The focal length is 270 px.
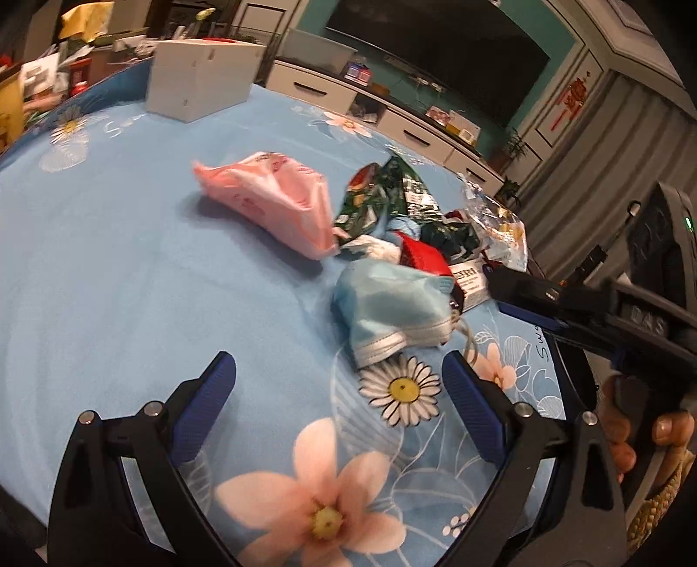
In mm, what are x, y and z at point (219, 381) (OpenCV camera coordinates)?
(-48, 41, 96)

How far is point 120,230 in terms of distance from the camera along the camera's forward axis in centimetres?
15.4

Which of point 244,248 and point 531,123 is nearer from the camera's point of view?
point 244,248

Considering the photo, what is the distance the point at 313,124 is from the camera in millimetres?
431

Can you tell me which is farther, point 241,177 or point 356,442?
point 241,177

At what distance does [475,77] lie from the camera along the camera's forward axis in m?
1.452

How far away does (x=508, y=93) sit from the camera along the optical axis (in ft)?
4.836

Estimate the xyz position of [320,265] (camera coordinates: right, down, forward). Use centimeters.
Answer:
(-1.4, -1.2, 21.8)

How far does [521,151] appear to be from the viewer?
185.0 centimetres

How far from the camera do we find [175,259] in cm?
16.4

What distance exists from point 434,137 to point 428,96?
0.411 meters

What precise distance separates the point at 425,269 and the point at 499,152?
8.262 ft

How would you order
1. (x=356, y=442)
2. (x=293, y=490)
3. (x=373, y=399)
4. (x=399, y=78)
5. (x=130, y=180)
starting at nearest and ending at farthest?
(x=293, y=490), (x=356, y=442), (x=373, y=399), (x=130, y=180), (x=399, y=78)

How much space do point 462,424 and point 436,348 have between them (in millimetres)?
70

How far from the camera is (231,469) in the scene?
0.104 metres

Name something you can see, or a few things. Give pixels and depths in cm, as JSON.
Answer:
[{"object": "flowered tablecloth", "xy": [130, 271], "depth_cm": 14.2}, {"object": "pink packet", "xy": [270, 201], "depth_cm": 17.0}, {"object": "blue face mask", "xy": [392, 305], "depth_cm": 14.9}, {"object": "white box", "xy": [196, 83], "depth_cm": 24.2}]

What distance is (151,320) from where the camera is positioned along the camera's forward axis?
13.2 centimetres

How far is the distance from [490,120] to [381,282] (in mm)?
2462
